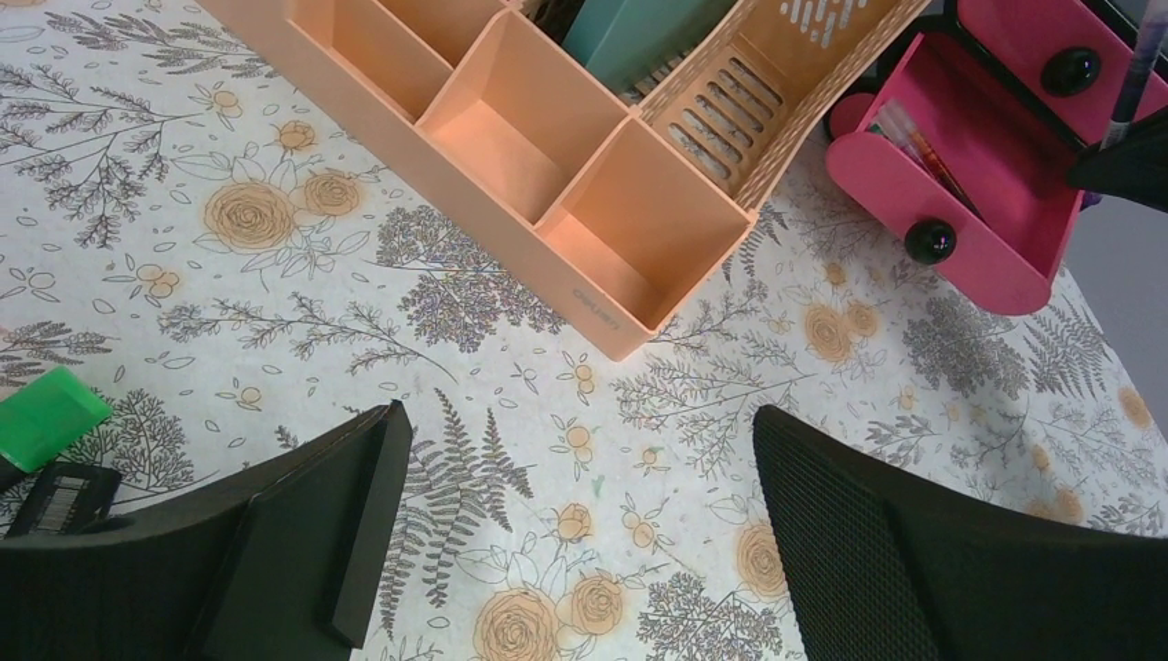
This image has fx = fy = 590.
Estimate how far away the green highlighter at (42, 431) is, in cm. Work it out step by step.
Real size: about 2.6 cm
Opposite edges: (15, 394), (58, 453)
Size in pixels = sqrt((58 - 15)^2 + (453 - 394)^2) = 73 px
Depth = focal length * real size / size in pixels = 590 * 2.6 / 73 = 21.0 cm
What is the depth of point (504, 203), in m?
0.324
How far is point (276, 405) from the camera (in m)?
0.262
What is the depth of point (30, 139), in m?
0.264
